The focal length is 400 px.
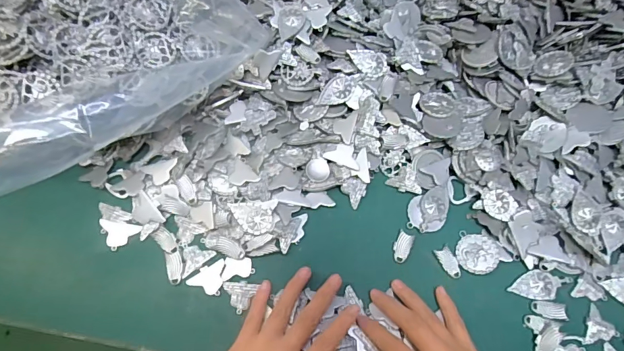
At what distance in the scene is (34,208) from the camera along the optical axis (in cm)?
38.6

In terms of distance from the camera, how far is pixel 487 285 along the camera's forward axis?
36.7 centimetres

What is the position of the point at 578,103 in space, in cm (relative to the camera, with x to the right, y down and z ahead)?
(28.2, -7.6, 42.8)

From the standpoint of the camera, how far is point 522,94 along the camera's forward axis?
42.8 cm

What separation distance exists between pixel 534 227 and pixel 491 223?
1.50 inches

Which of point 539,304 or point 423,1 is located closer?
point 539,304

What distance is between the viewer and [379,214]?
1.293ft

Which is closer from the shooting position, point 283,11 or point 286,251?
point 286,251

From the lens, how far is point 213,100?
405 mm

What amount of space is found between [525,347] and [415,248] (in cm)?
12.3

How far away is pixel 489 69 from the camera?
1.412 ft

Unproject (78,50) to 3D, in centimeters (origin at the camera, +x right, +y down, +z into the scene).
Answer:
(-19.0, -10.1, 32.9)

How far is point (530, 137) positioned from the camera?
40.9 cm

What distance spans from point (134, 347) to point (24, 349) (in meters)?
0.840

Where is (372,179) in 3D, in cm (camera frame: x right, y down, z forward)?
(6.0, 0.4, 40.4)

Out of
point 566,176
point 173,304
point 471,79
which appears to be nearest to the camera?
point 173,304

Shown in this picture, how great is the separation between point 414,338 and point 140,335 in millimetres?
227

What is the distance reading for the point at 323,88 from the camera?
40.9 cm

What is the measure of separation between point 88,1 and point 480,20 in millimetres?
381

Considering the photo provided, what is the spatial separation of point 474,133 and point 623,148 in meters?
0.148

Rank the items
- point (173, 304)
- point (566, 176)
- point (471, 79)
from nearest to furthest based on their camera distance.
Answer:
point (173, 304), point (566, 176), point (471, 79)

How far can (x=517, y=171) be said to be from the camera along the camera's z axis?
15.65 inches

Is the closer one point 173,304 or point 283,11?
point 173,304
